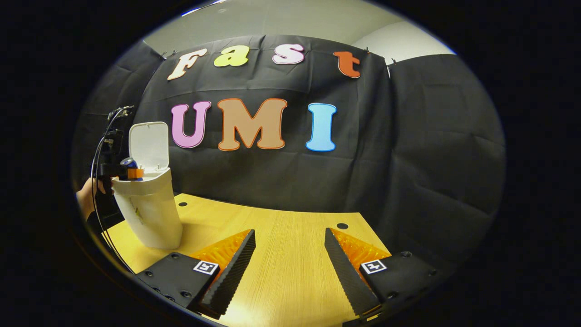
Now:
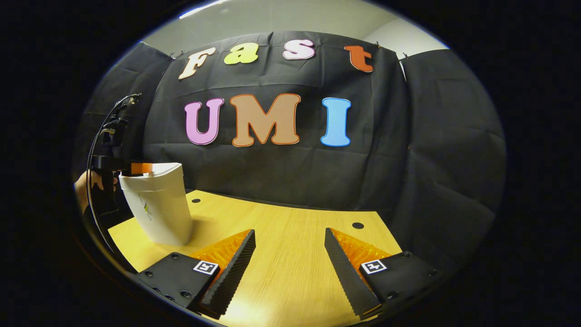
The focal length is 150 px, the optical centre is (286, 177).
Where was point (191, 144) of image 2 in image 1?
[177, 147]
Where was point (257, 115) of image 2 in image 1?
[243, 119]
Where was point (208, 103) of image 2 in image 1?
[195, 106]
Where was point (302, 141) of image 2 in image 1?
[287, 146]
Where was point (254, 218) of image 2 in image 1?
[242, 221]
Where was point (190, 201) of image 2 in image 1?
[178, 205]
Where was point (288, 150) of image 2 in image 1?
[273, 155]
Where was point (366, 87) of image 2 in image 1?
[352, 93]
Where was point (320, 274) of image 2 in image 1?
[310, 274]
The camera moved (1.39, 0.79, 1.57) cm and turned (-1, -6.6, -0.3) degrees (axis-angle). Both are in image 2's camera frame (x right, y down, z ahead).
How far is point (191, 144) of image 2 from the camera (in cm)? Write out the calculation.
Match in image 1: (177, 147)
Lens distortion: too large to triangulate
Depth: about 75.0 cm
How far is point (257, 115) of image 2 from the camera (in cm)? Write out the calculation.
Match in image 1: (243, 119)
Lens distortion: too large to triangulate
Depth: about 68.5 cm
